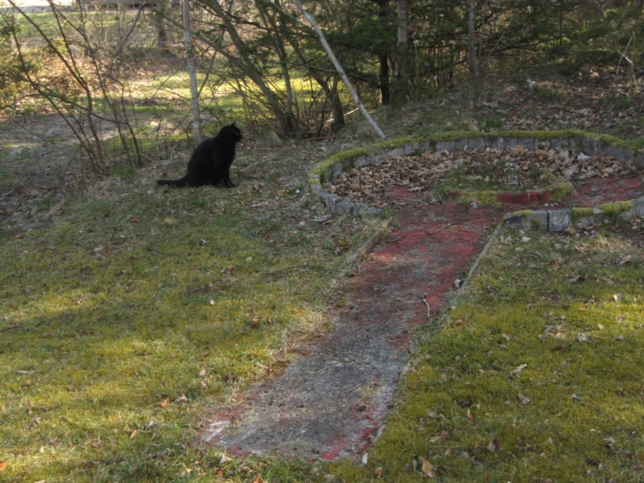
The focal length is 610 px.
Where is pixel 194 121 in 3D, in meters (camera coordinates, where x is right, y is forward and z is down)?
(-2.48, 11.81, -2.34)

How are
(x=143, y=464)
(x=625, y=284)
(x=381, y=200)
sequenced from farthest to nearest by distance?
(x=381, y=200) → (x=625, y=284) → (x=143, y=464)

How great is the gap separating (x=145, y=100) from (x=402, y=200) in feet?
32.3

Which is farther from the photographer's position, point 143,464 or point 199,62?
point 199,62

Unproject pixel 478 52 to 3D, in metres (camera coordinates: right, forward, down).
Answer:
(3.29, 12.77, -3.97)

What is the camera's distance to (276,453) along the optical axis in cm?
377

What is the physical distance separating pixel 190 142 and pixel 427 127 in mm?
5029

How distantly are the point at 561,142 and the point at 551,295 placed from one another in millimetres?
5064

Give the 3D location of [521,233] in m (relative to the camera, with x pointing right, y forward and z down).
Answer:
(2.20, 6.70, -0.09)

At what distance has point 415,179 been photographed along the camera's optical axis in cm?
905

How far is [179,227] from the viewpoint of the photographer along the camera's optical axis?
27.7 ft

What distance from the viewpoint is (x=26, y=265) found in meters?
7.94

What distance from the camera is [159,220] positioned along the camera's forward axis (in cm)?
877

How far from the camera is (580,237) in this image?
655cm

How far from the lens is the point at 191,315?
5840 mm

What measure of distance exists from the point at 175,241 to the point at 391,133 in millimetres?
5138

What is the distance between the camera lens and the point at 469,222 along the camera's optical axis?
7.31m

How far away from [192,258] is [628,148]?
6346 mm

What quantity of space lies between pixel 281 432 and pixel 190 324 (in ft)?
6.41

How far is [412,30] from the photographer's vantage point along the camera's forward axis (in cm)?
1273

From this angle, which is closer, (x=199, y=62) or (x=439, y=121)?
(x=439, y=121)

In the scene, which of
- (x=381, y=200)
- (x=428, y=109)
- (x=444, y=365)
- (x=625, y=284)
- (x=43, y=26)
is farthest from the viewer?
(x=43, y=26)

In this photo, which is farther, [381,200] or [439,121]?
[439,121]
